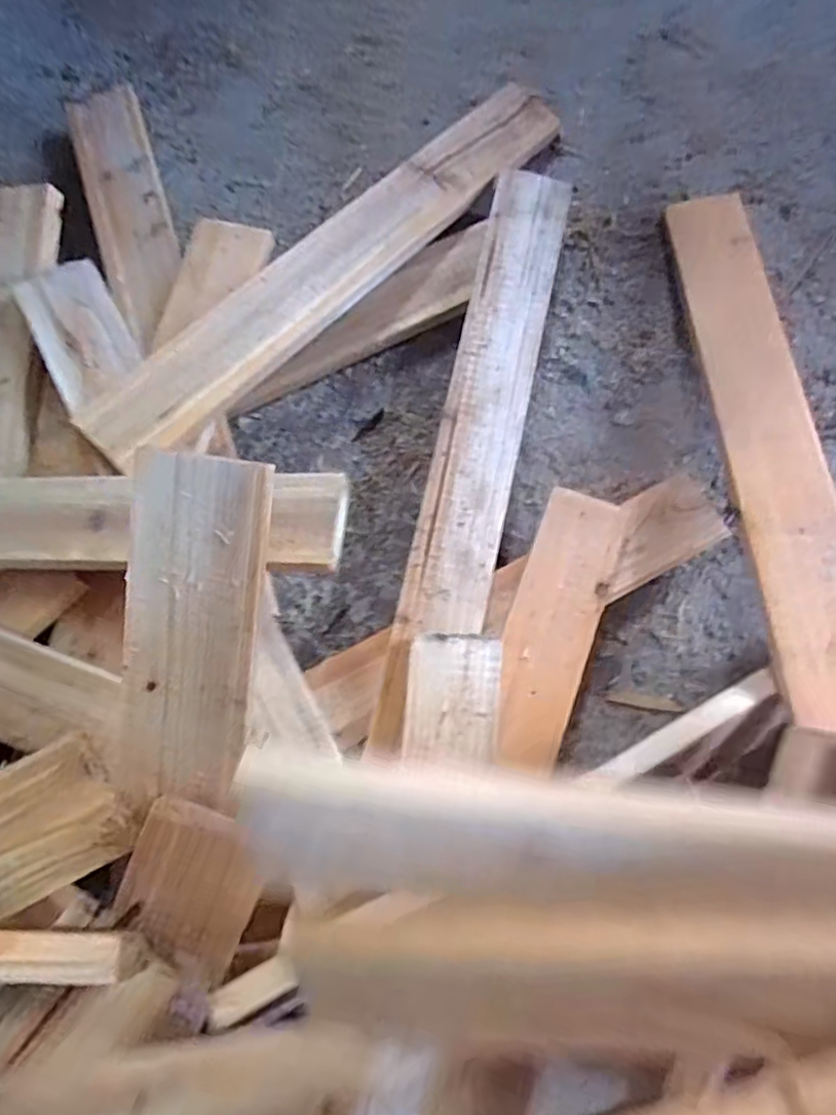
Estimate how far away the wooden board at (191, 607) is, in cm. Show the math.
Edges: (205, 456), (180, 798)
True size: about 16.4 cm
Size in the image = sqrt((205 - 180)^2 + (798 - 456)^2) = 343 px
Focal length: about 650 px
Distance from the camera = focal length * true size / size in the image = 650 * 16.4 / 343 = 31.1 cm
